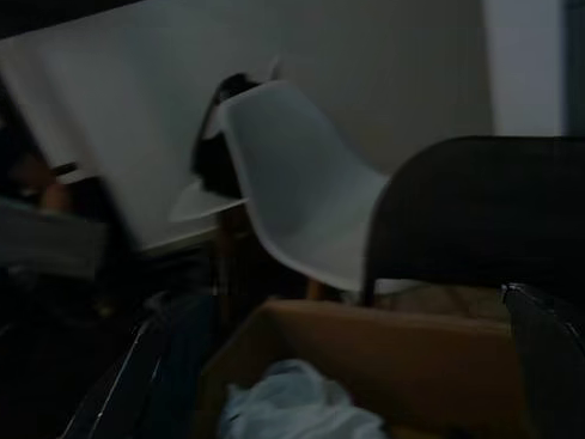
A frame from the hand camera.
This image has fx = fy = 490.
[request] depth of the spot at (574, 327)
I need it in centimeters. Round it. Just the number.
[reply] 8
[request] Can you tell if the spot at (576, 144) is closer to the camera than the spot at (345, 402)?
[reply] Yes
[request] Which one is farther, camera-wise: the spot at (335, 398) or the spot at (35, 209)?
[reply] spot at (335, 398)
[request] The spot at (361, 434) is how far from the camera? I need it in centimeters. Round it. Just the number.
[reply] 48
